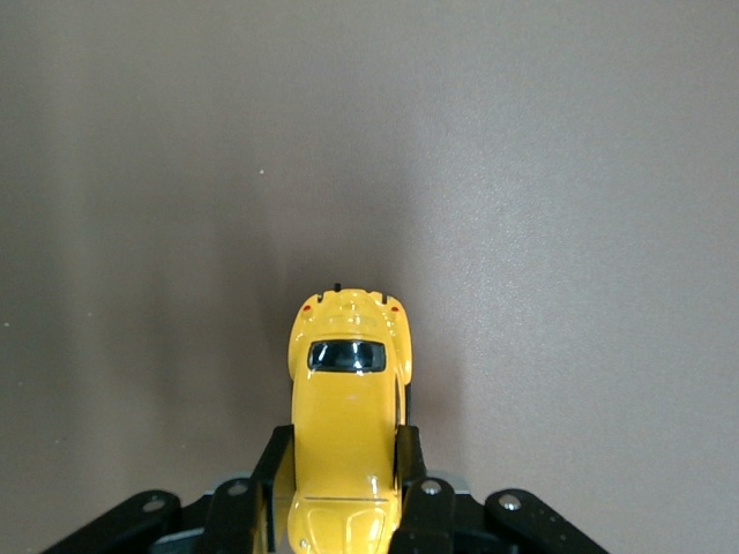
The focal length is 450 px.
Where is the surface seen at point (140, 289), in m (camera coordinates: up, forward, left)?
(-0.003, 0.180, 0.094)

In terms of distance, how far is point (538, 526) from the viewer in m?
0.10

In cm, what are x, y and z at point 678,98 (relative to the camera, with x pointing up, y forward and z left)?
(6.8, 16.4, -11.3)

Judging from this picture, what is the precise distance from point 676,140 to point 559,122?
43 mm

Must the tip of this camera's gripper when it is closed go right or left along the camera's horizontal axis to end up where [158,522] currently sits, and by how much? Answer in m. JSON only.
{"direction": "left", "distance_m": 0.040}

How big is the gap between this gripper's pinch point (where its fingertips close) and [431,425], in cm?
3.7

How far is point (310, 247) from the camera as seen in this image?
0.17 m

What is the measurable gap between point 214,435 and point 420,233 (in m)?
0.12

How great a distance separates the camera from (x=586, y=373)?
174 mm

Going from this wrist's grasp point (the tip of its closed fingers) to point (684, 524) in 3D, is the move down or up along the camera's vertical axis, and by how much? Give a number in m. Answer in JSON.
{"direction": "down", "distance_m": 0.034}

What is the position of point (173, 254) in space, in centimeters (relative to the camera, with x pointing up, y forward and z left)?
(1.1, 17.8, 8.0)

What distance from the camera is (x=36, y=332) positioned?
0.18 metres

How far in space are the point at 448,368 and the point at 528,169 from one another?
0.08 meters

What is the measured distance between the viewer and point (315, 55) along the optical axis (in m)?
0.17

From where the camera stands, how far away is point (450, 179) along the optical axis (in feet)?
0.56

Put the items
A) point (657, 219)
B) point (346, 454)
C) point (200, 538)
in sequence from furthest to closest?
point (657, 219) > point (346, 454) > point (200, 538)

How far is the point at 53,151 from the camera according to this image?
0.583ft

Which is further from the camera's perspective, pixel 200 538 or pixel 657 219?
pixel 657 219

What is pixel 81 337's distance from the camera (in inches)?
7.21

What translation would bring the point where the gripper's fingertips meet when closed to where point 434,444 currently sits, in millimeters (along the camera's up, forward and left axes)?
(-3, 15, -35)

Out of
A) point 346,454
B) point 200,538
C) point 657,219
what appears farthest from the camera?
point 657,219

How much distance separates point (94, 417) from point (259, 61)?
160 millimetres

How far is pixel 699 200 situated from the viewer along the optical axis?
0.17 m

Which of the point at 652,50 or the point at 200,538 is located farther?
the point at 652,50

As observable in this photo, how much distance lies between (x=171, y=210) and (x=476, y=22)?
137 mm

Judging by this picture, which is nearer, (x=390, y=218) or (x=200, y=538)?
(x=200, y=538)

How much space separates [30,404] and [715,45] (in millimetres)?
303
